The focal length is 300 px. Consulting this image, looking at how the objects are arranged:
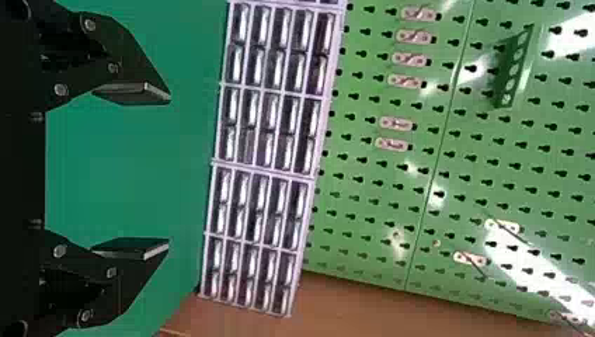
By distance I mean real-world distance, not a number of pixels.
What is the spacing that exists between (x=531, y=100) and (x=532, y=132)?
0.073 meters

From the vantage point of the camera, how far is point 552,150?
685 millimetres

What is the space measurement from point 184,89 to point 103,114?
0.174 m

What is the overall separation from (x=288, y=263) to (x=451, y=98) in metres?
0.531

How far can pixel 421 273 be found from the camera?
2.569 ft

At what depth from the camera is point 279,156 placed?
63.5cm

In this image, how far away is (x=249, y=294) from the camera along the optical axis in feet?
2.266

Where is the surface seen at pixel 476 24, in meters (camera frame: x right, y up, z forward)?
(0.393, 0.326, 0.665)

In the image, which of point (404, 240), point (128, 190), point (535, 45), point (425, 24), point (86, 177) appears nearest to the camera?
point (86, 177)

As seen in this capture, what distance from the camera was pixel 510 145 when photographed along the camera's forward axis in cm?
69.7

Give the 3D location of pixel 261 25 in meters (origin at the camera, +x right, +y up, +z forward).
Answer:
(-0.072, 0.282, 0.586)

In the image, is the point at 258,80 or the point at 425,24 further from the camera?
the point at 425,24

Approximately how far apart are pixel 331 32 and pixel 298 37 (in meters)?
0.065

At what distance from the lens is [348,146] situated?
757 mm

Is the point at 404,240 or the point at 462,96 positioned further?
the point at 404,240

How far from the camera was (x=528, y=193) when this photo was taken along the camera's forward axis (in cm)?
70.8

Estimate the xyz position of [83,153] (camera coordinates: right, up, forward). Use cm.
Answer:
(-24.4, 2.0, 34.0)

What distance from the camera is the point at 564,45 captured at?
0.646 m

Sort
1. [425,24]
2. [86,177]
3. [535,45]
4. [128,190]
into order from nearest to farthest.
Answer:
[86,177], [128,190], [535,45], [425,24]

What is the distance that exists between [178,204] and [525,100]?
77.7 centimetres

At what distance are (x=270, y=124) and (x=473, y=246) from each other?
1.916 feet

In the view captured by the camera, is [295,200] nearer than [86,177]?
No

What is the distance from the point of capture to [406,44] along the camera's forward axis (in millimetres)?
694
